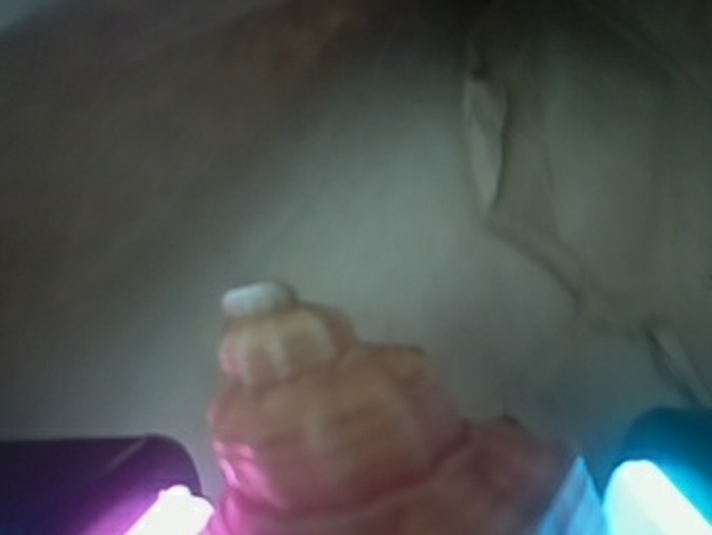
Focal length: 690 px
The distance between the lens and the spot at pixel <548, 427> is 14.2 cm.
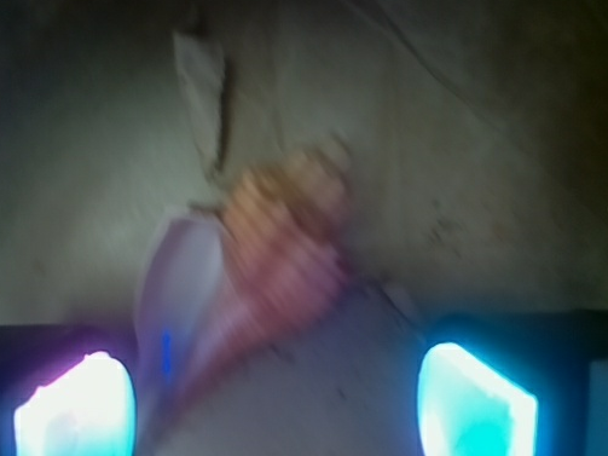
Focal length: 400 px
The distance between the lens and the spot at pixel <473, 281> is 9.8 cm.
